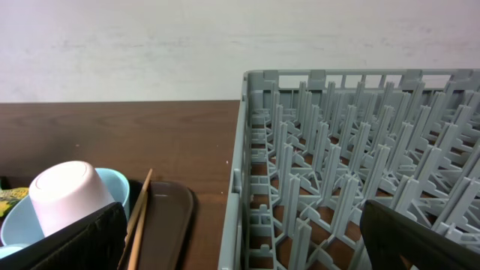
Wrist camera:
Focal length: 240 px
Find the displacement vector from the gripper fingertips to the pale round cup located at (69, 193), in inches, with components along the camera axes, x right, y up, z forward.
-6.2, -0.8, 5.2

